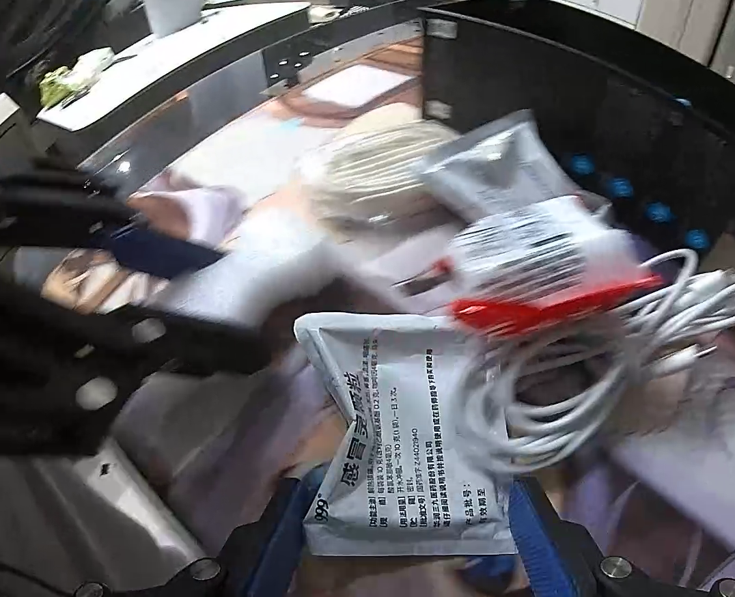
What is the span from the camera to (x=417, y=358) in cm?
13.3

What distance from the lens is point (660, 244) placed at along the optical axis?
16.6 centimetres

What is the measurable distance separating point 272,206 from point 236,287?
0.073 metres

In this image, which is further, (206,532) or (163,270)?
(163,270)

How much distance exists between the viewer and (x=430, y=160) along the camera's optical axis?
17.4 centimetres

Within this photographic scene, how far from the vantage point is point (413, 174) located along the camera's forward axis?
0.177 m

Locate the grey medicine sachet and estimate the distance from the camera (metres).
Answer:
(403, 451), 0.119 metres

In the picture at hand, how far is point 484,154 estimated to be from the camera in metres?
0.174

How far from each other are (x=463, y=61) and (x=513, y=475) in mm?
195

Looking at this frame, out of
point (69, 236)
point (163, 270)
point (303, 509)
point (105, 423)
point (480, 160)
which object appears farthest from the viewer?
point (480, 160)

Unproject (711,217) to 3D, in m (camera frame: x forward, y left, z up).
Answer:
(0.135, -0.145, 0.045)

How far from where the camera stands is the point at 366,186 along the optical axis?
176mm

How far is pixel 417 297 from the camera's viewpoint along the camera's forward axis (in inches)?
6.34

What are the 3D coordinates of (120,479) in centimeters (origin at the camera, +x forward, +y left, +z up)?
(12.9, 9.7, -6.3)

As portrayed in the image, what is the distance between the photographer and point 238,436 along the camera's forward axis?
13.5cm

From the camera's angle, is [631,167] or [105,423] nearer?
[105,423]

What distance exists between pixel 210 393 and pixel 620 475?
0.490 feet

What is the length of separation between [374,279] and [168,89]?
2.507 feet

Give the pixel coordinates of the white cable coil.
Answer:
[580,363]
